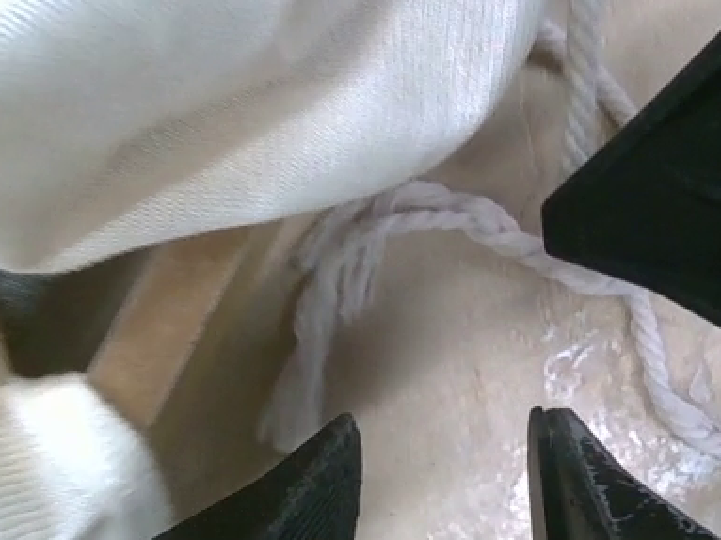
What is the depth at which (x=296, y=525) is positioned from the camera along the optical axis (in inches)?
3.72

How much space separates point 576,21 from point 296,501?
0.16 meters

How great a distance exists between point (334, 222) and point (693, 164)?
0.10 meters

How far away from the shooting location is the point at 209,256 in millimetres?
106

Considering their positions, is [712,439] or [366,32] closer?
[366,32]

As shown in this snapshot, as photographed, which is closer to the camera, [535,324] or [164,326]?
[164,326]

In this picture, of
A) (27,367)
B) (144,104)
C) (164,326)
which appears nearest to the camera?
(144,104)

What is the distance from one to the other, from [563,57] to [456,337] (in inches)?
3.13

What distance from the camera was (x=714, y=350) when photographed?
0.21 meters

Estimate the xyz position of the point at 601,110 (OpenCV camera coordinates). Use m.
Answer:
(0.065, -0.043, 0.211)

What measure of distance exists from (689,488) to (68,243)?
0.586ft

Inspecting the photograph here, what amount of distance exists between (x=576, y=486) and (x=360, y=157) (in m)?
0.05

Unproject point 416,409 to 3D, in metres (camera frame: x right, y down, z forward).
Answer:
(0.015, 0.035, 0.205)

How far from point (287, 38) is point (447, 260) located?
0.13 m

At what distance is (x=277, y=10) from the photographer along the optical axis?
8.2 cm

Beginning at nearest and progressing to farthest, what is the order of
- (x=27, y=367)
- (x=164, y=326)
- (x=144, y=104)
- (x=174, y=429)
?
(x=144, y=104) < (x=164, y=326) < (x=27, y=367) < (x=174, y=429)

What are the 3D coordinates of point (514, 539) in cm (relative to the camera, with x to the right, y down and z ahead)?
(4.0, 7.0, 20.6)

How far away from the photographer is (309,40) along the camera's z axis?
0.292 ft

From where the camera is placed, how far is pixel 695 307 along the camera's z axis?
0.14 meters

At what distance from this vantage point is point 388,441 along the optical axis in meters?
0.20

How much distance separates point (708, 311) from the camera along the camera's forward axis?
0.13 meters

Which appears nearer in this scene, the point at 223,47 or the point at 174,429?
the point at 223,47

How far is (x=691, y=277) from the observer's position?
0.14 m
